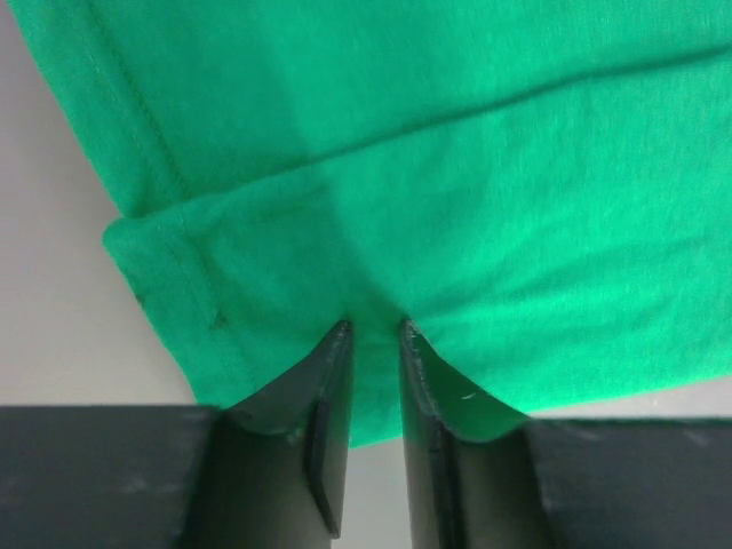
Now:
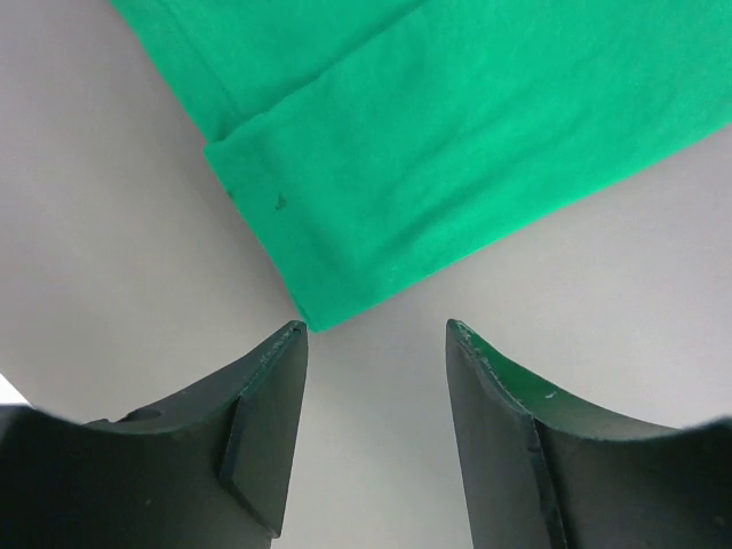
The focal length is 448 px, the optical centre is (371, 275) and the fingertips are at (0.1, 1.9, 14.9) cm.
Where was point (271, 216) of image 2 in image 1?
[199, 338]
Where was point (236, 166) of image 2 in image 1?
[154, 261]
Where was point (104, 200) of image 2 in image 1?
out of view
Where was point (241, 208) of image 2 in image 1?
[156, 322]
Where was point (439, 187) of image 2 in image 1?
[446, 342]
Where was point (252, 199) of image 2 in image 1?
[172, 310]
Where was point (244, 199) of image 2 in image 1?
[160, 308]
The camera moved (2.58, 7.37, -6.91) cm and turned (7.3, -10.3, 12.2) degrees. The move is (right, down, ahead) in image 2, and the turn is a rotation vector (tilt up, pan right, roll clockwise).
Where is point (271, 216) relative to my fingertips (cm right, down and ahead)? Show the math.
Same point in image 1: (199, 338)
Lens distortion: small
Without the rotation = (199, 338) rotated by (-7.3, 10.3, -12.2) degrees = (305, 419)
Disparity in y = 419 − 216 = 203 px
Pixels from centre = 419 − 275 = 144 px
Depth = (focal length × move down − pixels from centre × move ahead) / disparity = (448 × 7.37 − 144 × (-6.91)) / 203 = (3301.76 − (-995.04)) / 203 = 4296.8 / 203 = 21.2 cm
Right of the camera = (x − centre x) × depth / focal length = (271 − 371) × 21.2 / 448 = -4.7 cm
Down from the camera = (y − centre y) × depth / focal length = (216 − 275) × 21.2 / 448 = -2.8 cm
From the fingertips = (right, down, depth) − fingertips = (-4.7, -2.8, 21.2) − (0.1, 1.9, 14.9) = (-4.8, -4.7, 6.3) cm
Between the fingers? no
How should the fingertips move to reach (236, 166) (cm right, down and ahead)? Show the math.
Same point in image 1: (154, 261)
Lens distortion: small
Without the rotation = (154, 261) rotated by (-7.3, 10.3, -12.2) degrees = (252, 352)
Disparity in y = 352 − 166 = 186 px
Pixels from centre = 352 − 275 = 77 px
Depth = (focal length × move down − pixels from centre × move ahead) / disparity = (448 × 7.37 − 77 × (-6.91)) / 186 = (3301.76 − (-532.07)) / 186 = 3833.83 / 186 = 20.6 cm
Right of the camera = (x − centre x) × depth / focal length = (236 − 371) × 20.6 / 448 = -6.2 cm
Down from the camera = (y − centre y) × depth / focal length = (166 − 275) × 20.6 / 448 = -5.0 cm
From the fingertips = (right, down, depth) − fingertips = (-6.2, -5.0, 20.6) − (0.1, 1.9, 14.9) = (-6.3, -6.9, 5.7) cm
Between the fingers? no
